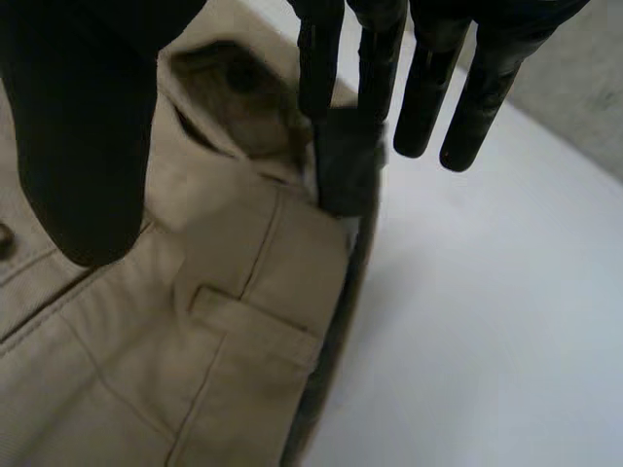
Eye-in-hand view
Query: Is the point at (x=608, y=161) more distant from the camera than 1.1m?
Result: Nope.
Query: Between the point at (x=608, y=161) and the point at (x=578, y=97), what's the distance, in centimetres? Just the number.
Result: 10.0
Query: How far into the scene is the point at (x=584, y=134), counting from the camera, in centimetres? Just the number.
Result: 54.3
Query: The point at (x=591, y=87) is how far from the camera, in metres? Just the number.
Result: 0.520
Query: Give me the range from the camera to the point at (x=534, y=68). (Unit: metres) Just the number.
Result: 0.559
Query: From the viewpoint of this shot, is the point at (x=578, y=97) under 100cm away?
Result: Yep.
